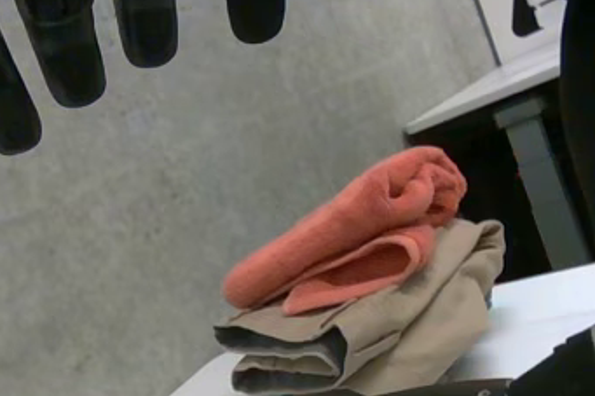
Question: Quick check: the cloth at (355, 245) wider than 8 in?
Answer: no

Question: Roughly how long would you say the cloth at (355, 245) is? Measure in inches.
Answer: roughly 8.0 in

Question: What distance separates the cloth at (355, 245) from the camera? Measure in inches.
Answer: roughly 23.4 in

